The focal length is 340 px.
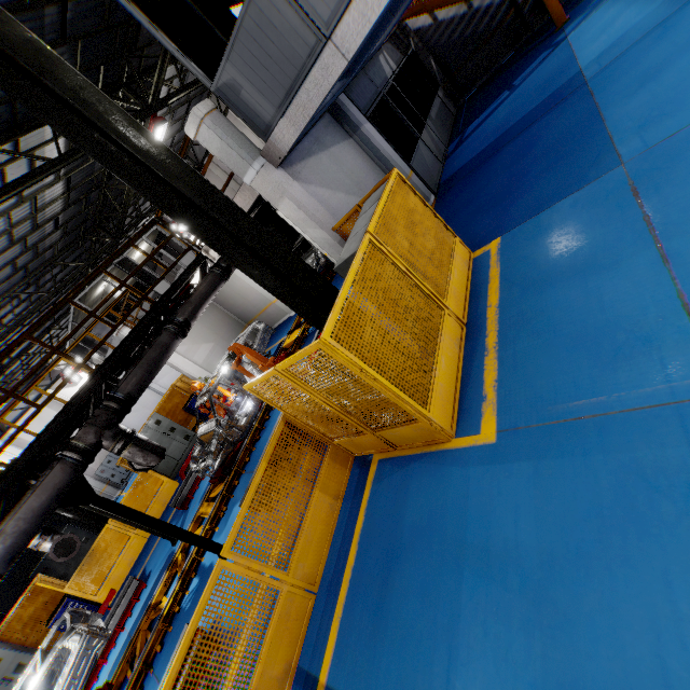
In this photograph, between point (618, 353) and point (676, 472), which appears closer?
point (676, 472)

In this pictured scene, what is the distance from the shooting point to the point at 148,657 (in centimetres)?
707

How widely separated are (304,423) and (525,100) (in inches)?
411

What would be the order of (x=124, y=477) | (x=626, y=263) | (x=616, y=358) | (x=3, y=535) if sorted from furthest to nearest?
(x=124, y=477)
(x=3, y=535)
(x=626, y=263)
(x=616, y=358)

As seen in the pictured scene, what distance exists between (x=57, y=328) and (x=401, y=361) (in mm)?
23657

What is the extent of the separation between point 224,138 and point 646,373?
23.5 ft

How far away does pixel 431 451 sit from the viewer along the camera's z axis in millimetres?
4613

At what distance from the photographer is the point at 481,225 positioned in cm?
720

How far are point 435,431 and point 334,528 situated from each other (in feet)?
7.36

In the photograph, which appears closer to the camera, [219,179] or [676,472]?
[676,472]

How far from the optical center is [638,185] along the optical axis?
4.56 metres

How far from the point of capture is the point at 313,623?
4.44 m

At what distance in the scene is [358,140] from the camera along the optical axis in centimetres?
945

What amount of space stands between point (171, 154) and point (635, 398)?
16.6ft

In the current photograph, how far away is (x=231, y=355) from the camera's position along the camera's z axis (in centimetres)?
888

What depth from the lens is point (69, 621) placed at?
6.73 metres

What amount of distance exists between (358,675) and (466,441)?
271 cm

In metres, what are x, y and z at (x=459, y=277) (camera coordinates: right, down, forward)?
(2.04, -1.20, 6.12)

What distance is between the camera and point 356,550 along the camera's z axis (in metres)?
4.61

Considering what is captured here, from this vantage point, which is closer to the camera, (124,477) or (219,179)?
(219,179)

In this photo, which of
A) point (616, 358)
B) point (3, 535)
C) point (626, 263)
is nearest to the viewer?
point (616, 358)

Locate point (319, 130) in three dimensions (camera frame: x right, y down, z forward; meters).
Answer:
(-0.63, -5.30, 8.54)

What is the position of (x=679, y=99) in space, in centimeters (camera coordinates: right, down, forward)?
(477, -350, 492)
